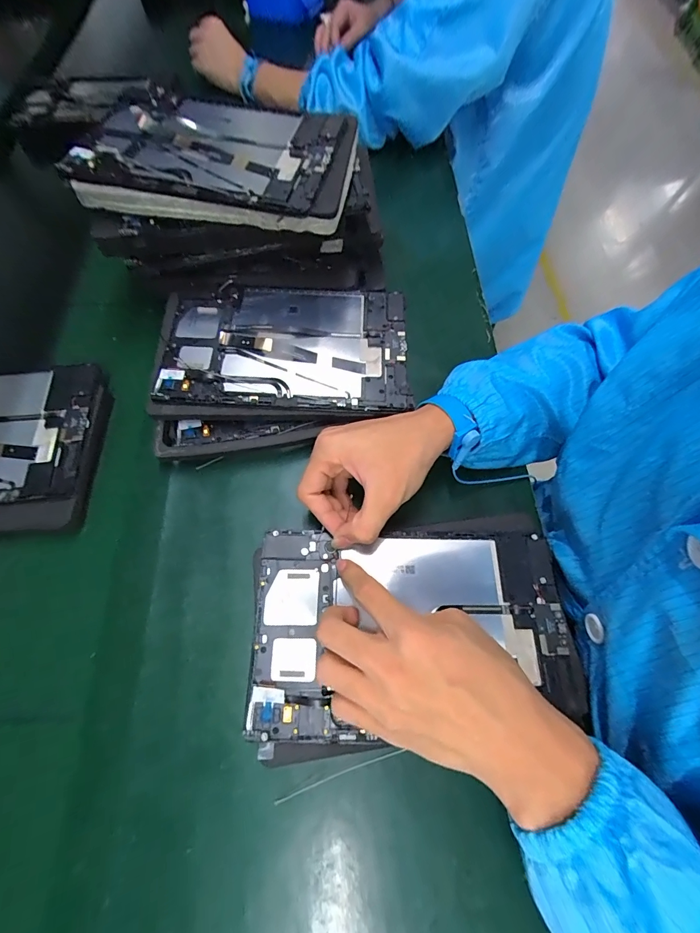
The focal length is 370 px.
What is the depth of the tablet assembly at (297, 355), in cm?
38.0
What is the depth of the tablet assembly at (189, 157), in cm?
36.0
